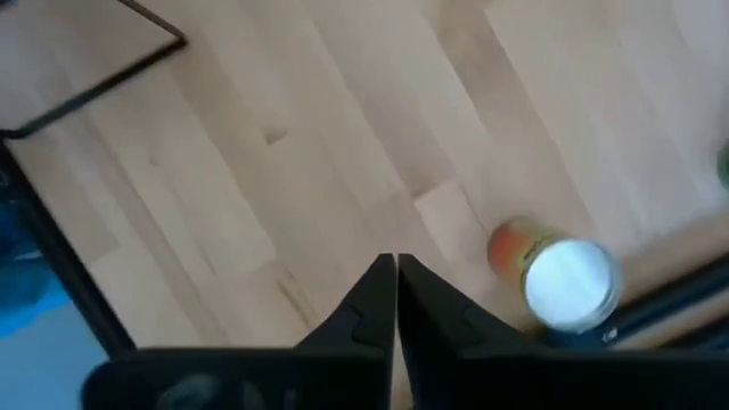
What is the separation between the fingertips and the small orange-sided metal can at [558, 268]? No need to be exact. -> 214 mm
